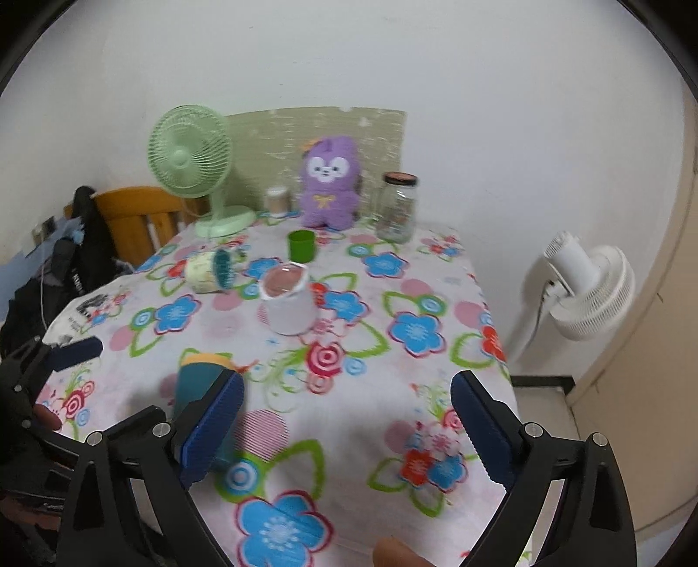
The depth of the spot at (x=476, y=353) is 13 in.
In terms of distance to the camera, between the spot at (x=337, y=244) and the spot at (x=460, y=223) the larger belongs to the spot at (x=460, y=223).
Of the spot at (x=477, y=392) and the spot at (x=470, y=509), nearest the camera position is the spot at (x=477, y=392).
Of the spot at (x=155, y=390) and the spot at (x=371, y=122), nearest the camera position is the spot at (x=155, y=390).
